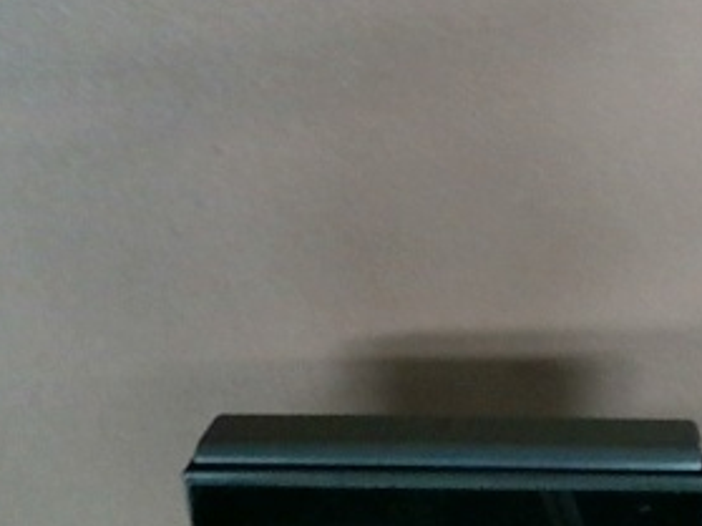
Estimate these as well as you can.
Measured from the camera, point (127, 81) is 16 centimetres away.
The distance between the lens and point (79, 504) is 19 centimetres.
Point (129, 237) sits 17 centimetres from the camera.
